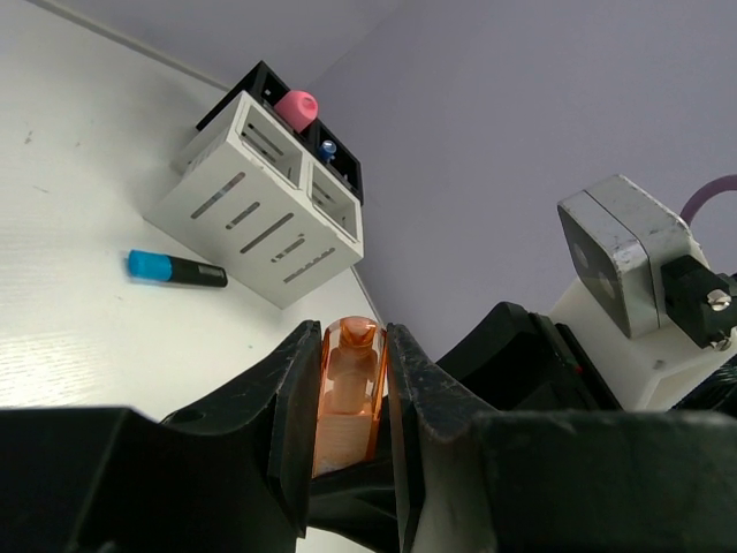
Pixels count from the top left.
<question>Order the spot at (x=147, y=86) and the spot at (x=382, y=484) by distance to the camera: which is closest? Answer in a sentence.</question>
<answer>From the camera's viewpoint, the closer of the spot at (x=147, y=86) and the spot at (x=382, y=484) is the spot at (x=382, y=484).</answer>
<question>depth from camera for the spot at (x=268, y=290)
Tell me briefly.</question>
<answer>The depth of the spot at (x=268, y=290) is 523 mm.</answer>
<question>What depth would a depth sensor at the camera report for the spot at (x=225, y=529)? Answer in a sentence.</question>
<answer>The spot at (x=225, y=529) appears at a camera distance of 61 mm.</answer>
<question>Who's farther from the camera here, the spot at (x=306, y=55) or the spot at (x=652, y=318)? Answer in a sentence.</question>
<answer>Checking the spot at (x=306, y=55) against the spot at (x=652, y=318), the farther from the camera turns out to be the spot at (x=306, y=55).</answer>
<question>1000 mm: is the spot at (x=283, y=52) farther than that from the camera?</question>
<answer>No.</answer>
